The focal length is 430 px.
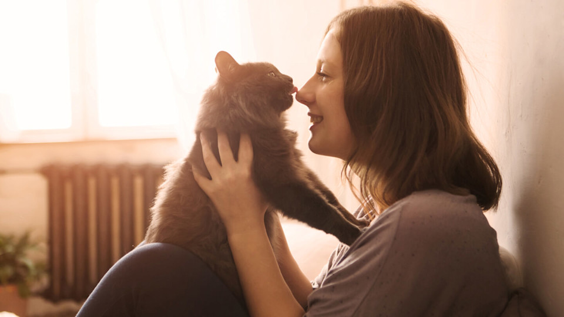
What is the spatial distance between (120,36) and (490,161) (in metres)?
2.93

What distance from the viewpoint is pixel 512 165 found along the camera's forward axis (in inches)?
43.4

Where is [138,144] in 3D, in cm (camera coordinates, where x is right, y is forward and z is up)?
(-108, 324, 11)

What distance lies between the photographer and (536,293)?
921 millimetres

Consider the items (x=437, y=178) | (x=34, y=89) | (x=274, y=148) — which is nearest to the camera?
(x=437, y=178)

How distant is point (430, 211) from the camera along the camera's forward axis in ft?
2.59

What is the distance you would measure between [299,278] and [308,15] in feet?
6.55

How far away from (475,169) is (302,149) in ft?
6.14

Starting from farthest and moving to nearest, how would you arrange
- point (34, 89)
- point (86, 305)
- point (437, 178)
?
point (34, 89) > point (86, 305) > point (437, 178)

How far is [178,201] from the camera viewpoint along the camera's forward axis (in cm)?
124

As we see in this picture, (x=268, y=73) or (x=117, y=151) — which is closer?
(x=268, y=73)

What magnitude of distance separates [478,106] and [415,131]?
61cm

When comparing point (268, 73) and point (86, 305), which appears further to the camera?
point (268, 73)

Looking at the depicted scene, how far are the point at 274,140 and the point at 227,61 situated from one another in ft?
0.99

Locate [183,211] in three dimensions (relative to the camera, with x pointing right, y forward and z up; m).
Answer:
(-0.28, 1.21, -0.15)

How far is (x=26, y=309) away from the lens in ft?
9.82

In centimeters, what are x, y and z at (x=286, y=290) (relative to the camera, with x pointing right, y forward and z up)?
(1, 107, -33)

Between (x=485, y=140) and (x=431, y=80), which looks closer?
(x=431, y=80)

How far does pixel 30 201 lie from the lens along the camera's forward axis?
3.13 metres

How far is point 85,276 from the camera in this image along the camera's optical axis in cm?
304

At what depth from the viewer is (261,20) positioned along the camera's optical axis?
2.83 m

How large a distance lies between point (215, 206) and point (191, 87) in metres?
1.79

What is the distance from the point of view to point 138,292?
3.42ft
